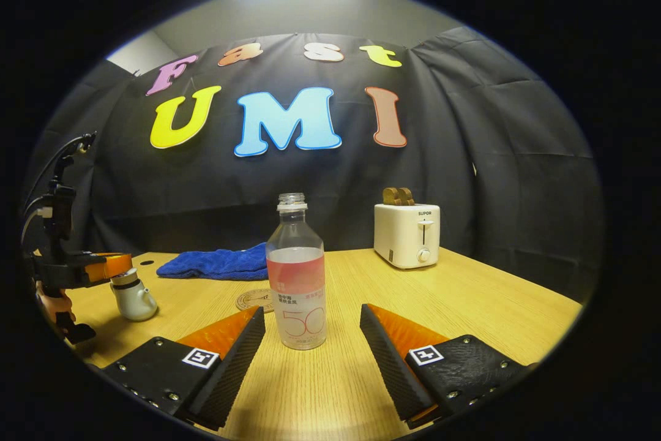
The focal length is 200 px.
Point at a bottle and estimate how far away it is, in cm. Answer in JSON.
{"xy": [294, 245], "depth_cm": 15.7}
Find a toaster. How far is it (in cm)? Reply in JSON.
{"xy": [405, 222], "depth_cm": 36.3}
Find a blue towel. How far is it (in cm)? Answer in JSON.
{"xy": [223, 264], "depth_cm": 43.5}
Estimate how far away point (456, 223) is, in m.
0.580
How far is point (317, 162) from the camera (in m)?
0.572
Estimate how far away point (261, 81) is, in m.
0.526
